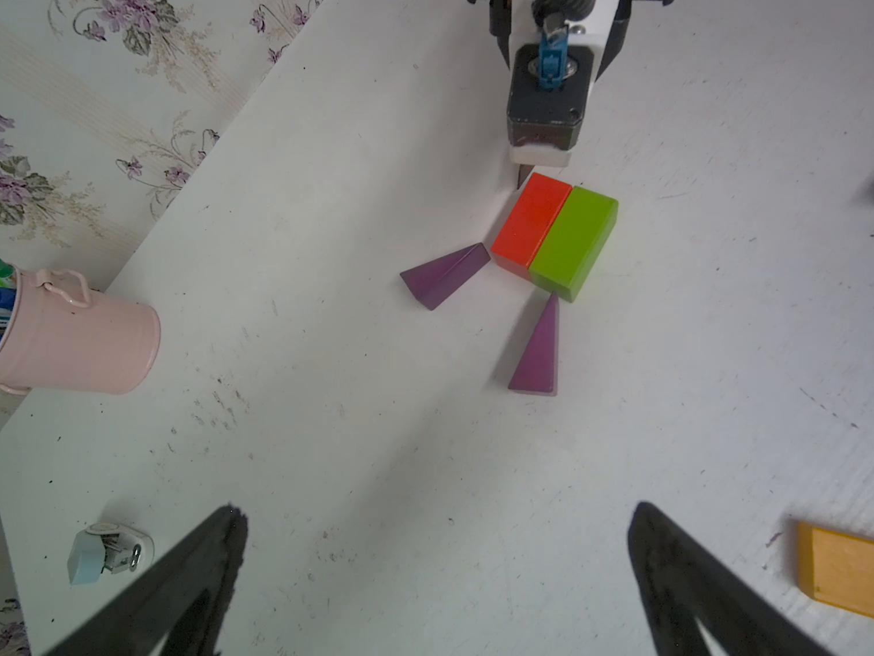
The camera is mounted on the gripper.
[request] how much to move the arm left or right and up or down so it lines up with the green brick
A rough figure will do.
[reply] right 9cm, up 2cm
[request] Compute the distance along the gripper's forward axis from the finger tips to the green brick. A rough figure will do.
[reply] 17cm
